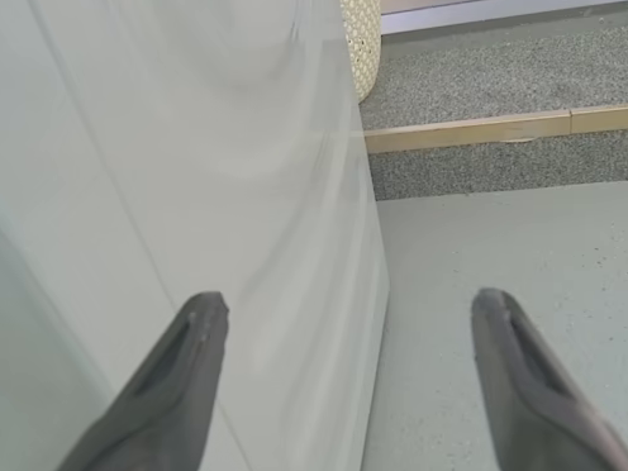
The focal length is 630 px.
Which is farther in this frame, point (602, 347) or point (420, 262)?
point (420, 262)

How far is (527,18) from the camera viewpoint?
1.022 m

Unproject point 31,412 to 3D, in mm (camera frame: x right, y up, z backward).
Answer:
(-105, -66, -238)

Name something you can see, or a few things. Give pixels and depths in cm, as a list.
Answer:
- machine [112, 81]: 23.0 cm

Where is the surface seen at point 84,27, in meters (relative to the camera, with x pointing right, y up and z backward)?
(-0.079, 0.071, -0.214)

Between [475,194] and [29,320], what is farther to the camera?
[475,194]

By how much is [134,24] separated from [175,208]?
7.7 centimetres

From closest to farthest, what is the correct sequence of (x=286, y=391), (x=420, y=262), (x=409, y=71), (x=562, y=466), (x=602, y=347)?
(x=562, y=466) < (x=286, y=391) < (x=602, y=347) < (x=420, y=262) < (x=409, y=71)

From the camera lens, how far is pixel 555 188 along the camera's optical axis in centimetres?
90.2

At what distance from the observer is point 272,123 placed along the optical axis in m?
0.385

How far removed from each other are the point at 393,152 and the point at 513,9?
1.179 feet

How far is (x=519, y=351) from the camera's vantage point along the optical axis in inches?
3.69

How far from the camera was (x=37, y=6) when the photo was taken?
0.193 metres

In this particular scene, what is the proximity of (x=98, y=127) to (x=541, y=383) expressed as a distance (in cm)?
18.3

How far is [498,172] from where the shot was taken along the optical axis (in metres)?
0.907

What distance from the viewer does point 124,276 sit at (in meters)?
0.238

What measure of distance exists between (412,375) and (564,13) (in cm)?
68.7

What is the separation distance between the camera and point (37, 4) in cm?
19.2
